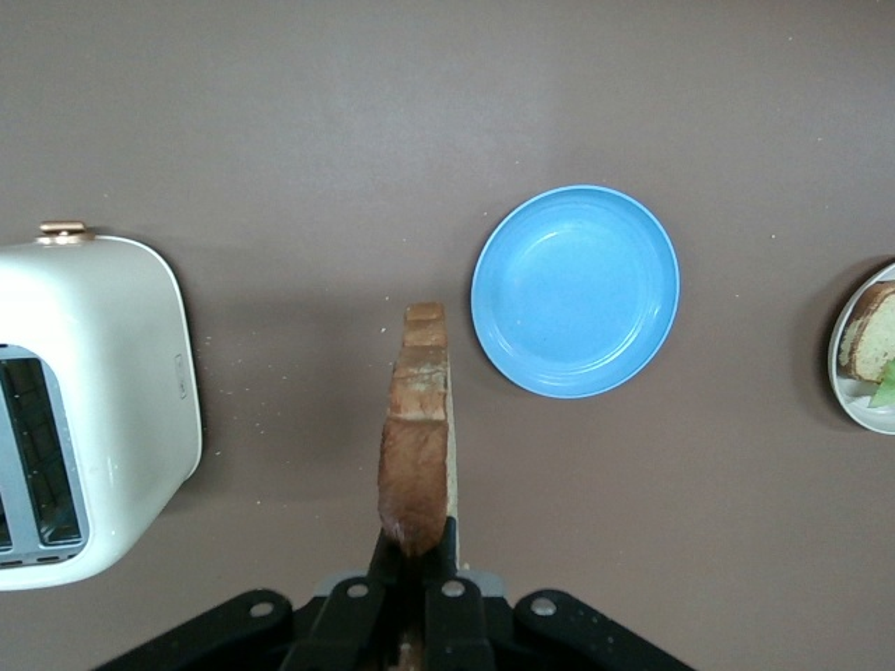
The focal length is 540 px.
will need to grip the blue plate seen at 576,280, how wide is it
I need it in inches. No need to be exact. Probably around 8 in.
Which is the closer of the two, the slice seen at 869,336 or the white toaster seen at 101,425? That's the white toaster.
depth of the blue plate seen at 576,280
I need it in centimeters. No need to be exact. It's 51 cm away.
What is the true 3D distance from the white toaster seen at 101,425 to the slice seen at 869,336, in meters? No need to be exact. About 0.66 m, straight-line.
